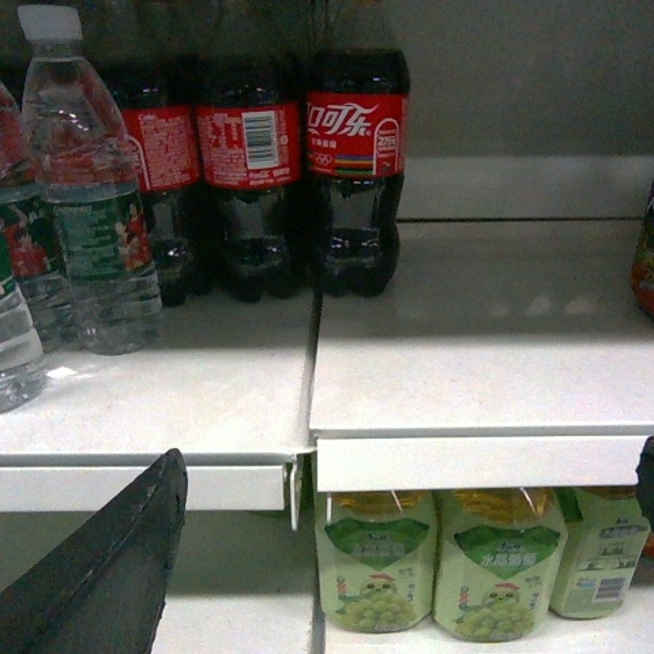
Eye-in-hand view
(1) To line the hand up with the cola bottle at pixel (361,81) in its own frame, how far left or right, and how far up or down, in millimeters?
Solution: 12 millimeters left; 33 millimeters up
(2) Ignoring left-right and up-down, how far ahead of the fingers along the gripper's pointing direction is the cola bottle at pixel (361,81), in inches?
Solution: 14.1 inches
